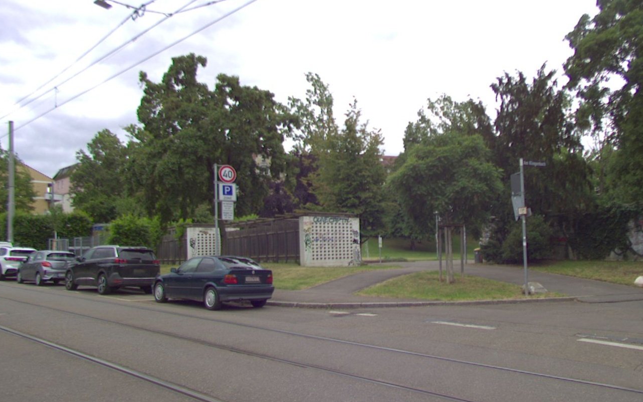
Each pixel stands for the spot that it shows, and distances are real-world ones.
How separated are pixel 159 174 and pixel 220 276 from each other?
7.92 m

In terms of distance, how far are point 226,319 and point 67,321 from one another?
135 inches

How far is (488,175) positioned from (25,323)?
485 inches

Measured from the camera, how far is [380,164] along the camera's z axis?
36.5m

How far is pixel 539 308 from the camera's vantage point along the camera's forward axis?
12068 mm

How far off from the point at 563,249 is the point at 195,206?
1773 cm

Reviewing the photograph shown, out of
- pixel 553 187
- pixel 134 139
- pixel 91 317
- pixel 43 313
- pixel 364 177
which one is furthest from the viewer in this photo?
pixel 134 139

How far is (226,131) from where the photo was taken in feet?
63.4

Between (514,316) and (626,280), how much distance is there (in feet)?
27.4

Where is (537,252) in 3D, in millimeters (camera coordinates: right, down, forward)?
(9456, 2157, 21056)

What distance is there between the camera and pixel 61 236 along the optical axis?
129ft

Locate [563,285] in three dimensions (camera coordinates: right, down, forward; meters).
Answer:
(8.02, 2.72, 15.85)

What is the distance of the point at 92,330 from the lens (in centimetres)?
1020

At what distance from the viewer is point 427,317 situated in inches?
450

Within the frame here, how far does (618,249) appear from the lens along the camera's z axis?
2191 cm

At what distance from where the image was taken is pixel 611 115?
19338 millimetres

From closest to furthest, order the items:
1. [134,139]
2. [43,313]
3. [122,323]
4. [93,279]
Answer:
1. [122,323]
2. [43,313]
3. [93,279]
4. [134,139]

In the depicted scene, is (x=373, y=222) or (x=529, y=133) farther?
(x=373, y=222)

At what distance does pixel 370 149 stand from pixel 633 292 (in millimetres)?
23411

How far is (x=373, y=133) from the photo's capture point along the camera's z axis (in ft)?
122

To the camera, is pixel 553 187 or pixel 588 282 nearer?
pixel 588 282

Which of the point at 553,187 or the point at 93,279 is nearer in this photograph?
the point at 93,279

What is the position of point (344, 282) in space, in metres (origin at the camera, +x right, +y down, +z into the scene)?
(0.87, 2.93, 18.40)
